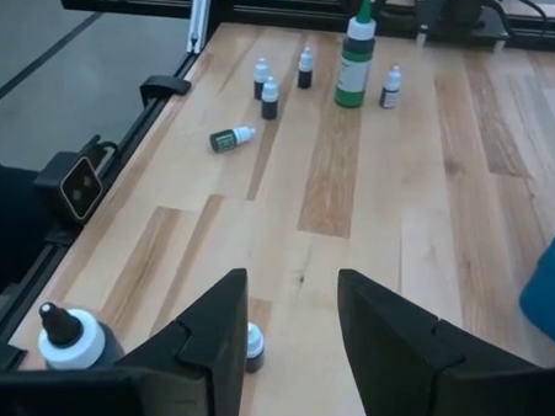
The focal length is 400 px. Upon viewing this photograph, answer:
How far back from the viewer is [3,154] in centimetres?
164.7

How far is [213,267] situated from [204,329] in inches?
10.14

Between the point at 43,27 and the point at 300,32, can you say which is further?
the point at 43,27

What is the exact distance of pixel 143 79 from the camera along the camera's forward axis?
6.787 feet

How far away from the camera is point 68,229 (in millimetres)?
337

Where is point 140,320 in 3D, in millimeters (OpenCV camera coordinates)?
(-102, 84, 290)

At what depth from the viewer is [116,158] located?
0.410m

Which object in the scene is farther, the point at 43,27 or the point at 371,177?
the point at 43,27

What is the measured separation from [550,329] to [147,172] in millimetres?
361

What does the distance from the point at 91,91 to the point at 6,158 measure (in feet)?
1.853

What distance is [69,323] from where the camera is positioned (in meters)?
0.176

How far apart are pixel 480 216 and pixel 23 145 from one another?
1.870m

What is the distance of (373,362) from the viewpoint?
82 mm

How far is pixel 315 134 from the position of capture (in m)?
0.447

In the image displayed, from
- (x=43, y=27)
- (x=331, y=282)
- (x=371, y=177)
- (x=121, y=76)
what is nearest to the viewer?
(x=331, y=282)

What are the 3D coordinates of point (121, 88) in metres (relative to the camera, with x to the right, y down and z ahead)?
(-0.805, -0.616, 2.017)

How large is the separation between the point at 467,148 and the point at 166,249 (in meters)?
0.328

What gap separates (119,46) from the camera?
2.334 metres

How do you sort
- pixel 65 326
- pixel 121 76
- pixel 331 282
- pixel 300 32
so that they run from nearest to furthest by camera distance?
pixel 65 326
pixel 331 282
pixel 300 32
pixel 121 76

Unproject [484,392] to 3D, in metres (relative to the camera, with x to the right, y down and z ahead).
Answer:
(0.025, 0.022, 0.050)

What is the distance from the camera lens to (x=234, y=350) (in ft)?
0.257

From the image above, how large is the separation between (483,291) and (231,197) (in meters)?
0.224
